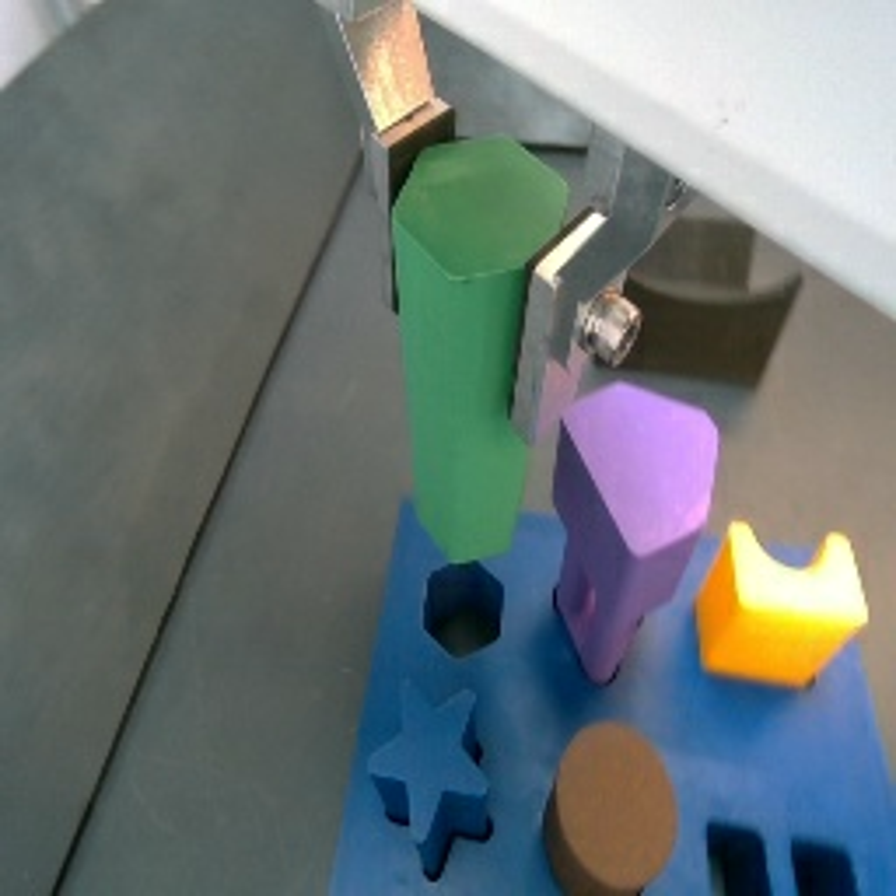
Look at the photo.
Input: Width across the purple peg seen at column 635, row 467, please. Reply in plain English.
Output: For the purple peg seen at column 635, row 467, the width is 5.1 centimeters.
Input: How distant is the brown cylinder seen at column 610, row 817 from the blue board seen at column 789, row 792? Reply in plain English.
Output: The segment joining the blue board seen at column 789, row 792 and the brown cylinder seen at column 610, row 817 has a length of 10.1 centimeters.
